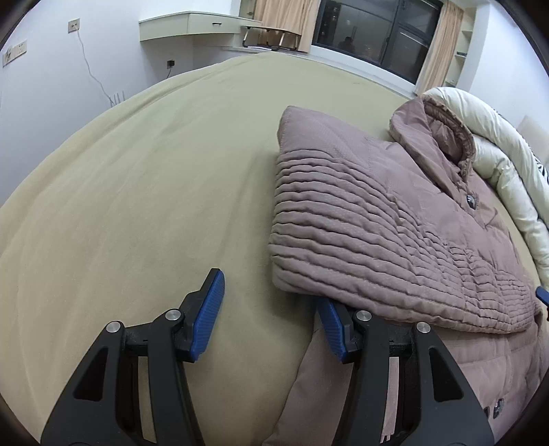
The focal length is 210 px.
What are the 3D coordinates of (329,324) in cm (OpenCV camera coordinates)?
(2.2, 3.9, 7.7)

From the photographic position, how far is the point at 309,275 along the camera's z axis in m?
0.09

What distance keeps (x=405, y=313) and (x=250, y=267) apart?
3.44 inches

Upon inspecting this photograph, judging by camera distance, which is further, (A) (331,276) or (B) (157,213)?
(B) (157,213)

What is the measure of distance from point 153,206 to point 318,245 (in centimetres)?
11.9

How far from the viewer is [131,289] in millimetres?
97

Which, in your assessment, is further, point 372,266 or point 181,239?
point 181,239

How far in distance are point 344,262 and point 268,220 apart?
70 mm

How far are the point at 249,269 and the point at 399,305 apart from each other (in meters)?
0.08

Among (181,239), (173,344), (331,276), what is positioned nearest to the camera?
(173,344)

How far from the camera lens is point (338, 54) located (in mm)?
1954

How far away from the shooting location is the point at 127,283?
98 millimetres

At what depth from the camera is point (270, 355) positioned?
9.3cm

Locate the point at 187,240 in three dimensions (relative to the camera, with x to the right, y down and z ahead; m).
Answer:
(-0.054, 0.008, 0.124)

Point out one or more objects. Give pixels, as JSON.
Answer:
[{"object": "olive bedsheet", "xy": [137, 189]}, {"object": "wall shelf", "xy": [192, 25]}, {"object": "dark window", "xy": [371, 31]}]

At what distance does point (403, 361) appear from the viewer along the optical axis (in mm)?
59

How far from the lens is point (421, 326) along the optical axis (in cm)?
6.1

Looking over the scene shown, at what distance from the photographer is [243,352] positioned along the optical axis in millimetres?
92
